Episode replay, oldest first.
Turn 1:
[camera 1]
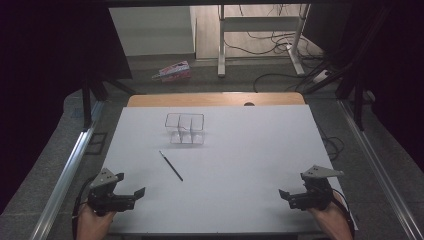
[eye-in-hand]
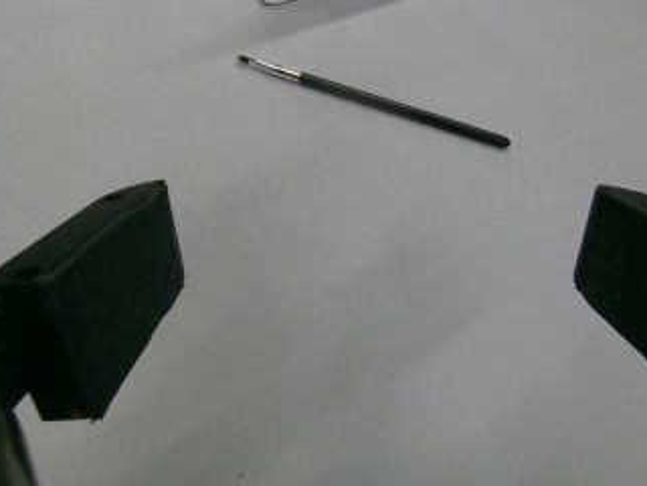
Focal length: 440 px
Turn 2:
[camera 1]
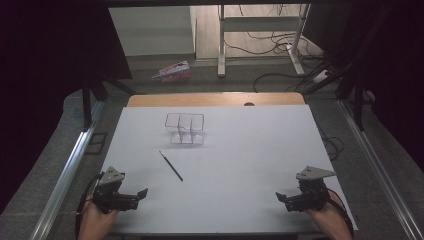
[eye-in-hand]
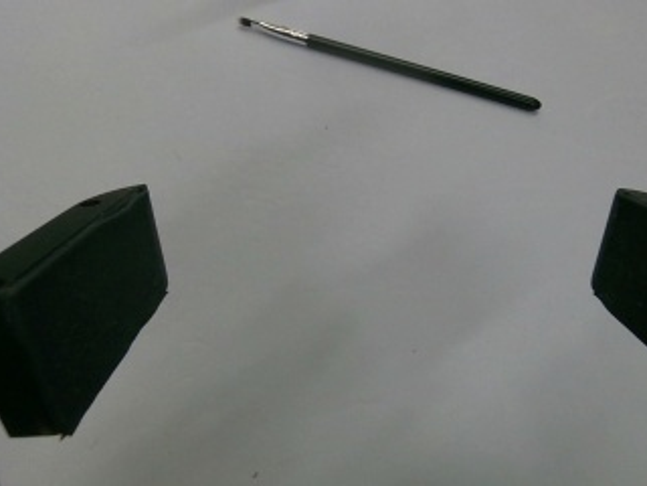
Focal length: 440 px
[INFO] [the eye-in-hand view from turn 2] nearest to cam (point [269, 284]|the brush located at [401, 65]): point [269, 284]
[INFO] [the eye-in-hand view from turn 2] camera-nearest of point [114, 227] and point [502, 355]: point [114, 227]
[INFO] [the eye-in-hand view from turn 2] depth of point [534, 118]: 19.8 centimetres
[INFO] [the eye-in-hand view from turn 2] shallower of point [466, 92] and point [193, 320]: point [193, 320]
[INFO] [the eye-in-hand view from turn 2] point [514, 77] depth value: 20.9 centimetres
